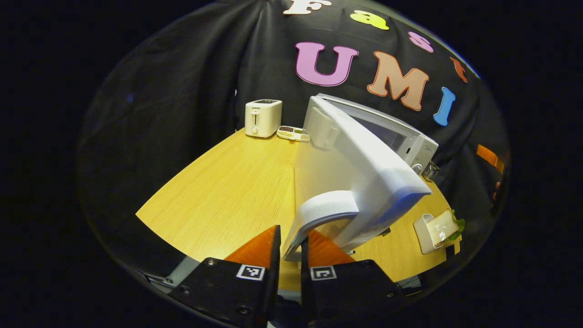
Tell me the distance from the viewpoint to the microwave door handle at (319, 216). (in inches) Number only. 3.5
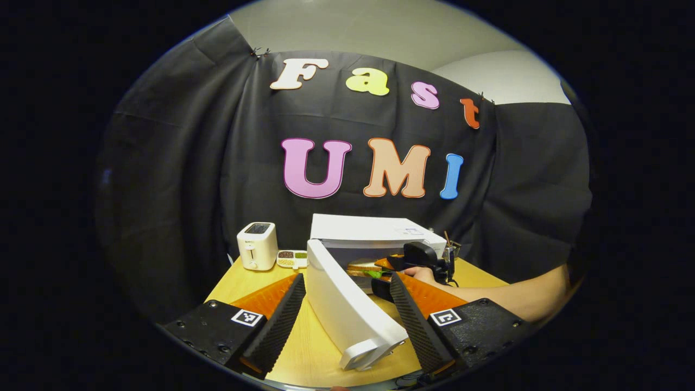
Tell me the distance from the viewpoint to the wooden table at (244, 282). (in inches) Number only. 16.6
